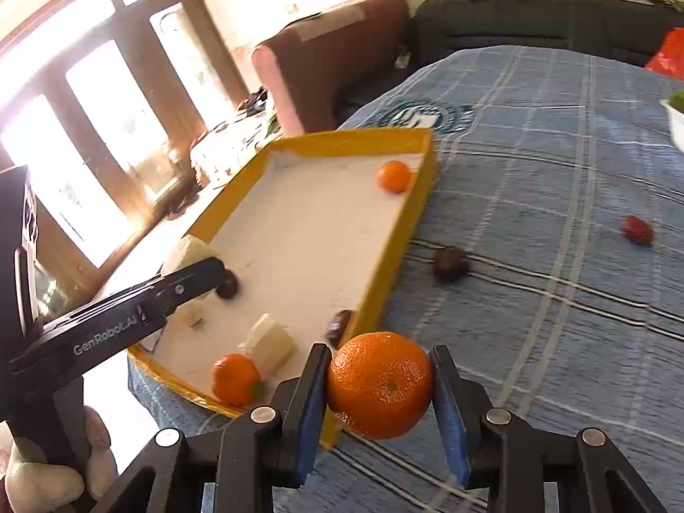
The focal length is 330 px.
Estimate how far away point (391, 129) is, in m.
0.342
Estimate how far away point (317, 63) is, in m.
1.214
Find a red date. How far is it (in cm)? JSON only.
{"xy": [638, 229], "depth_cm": 19.5}
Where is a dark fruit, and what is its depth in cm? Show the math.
Position in the image: (449, 263)
Edges: (432, 265), (470, 265)
Apparent span = 470 - 432 = 38 px
Actual span ~ 2.8 cm
Distance from the camera = focal length * actual span / apparent span = 330 * 2.8 / 38 = 24.3 cm
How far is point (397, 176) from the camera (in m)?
0.307
